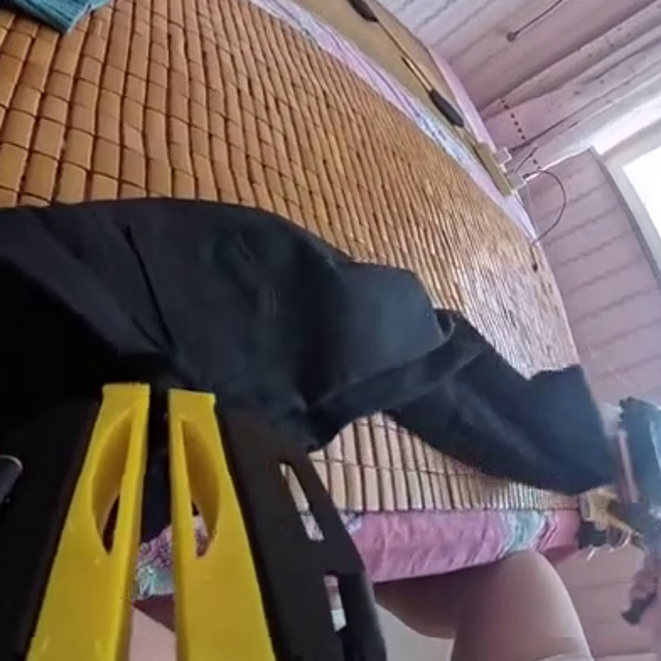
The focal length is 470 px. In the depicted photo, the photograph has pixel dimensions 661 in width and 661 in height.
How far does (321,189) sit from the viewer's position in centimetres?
57.3

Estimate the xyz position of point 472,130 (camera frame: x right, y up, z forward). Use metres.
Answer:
(0.520, 0.673, 1.596)

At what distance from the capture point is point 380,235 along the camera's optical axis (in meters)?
0.651

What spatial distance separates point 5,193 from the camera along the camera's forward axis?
252 mm

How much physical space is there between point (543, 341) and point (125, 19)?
1.094 m

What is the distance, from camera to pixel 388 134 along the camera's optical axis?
2.874ft

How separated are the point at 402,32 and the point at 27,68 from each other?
1.610 metres

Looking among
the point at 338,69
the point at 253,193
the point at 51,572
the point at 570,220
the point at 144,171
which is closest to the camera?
the point at 51,572

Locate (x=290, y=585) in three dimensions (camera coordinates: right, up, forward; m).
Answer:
(-0.004, -0.041, 0.071)

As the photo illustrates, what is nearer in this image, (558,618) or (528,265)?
(558,618)

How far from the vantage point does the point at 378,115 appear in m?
0.885

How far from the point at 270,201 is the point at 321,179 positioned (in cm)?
13.5

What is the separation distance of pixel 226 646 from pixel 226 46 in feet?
2.210

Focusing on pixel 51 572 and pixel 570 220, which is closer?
pixel 51 572

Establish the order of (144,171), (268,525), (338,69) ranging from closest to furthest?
(268,525)
(144,171)
(338,69)

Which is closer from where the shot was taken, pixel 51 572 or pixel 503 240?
pixel 51 572

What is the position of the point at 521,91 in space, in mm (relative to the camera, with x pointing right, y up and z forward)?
(912, 1041, 1994)

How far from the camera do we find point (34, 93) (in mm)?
302

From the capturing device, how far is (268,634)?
63 millimetres

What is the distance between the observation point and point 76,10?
0.354 m

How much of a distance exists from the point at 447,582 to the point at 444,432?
36.5cm

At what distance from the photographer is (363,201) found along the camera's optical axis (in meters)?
0.653

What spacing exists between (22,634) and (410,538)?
0.456m
